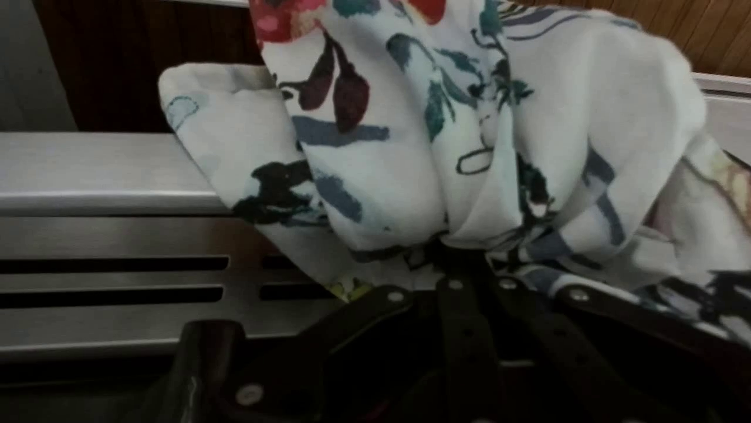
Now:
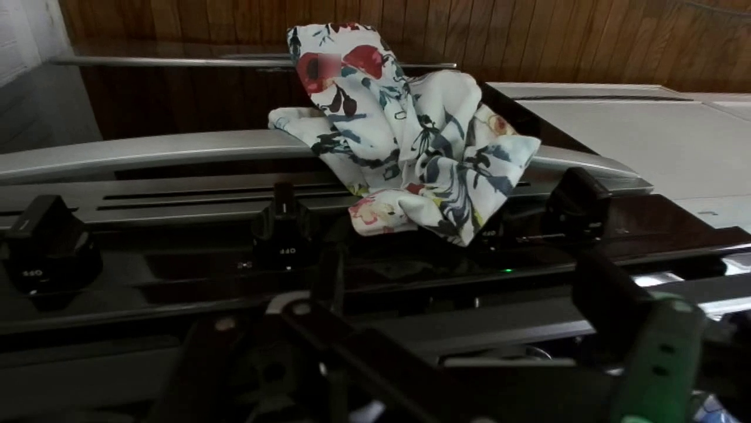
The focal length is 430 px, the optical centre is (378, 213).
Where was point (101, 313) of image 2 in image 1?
out of view
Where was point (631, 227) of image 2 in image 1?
out of view
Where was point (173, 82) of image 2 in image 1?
[149, 21]
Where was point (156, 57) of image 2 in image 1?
out of view
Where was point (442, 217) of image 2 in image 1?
out of view
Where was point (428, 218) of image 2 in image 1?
out of view
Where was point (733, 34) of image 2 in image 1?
out of view
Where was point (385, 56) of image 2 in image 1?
out of view
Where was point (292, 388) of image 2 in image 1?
on the gripper
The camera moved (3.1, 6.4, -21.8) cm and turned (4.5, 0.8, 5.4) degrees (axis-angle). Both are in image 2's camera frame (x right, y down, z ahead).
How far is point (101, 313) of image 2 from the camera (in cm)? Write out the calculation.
Same point in image 1: out of view, so can't triangulate
Depth by eye ≈ 24.9 cm
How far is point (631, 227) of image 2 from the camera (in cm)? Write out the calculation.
Same point in image 1: out of view, so can't triangulate
Depth by eye ≈ 37.8 cm
